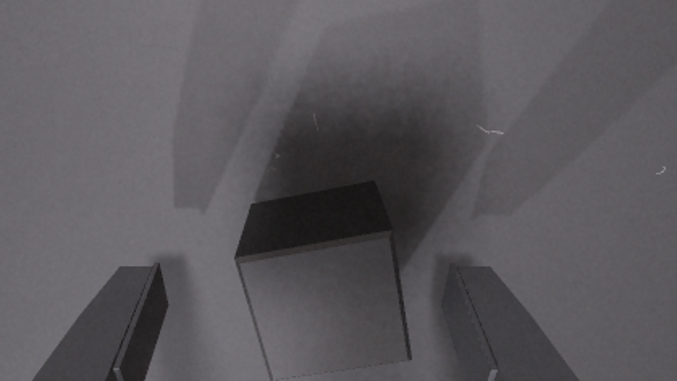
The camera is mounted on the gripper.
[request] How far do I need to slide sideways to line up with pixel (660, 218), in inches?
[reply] right 3.4 inches
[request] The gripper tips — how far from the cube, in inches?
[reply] 0.8 inches
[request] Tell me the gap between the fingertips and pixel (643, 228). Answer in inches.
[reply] 3.4 inches
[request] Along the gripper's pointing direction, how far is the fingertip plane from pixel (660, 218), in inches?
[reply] 0.6 inches
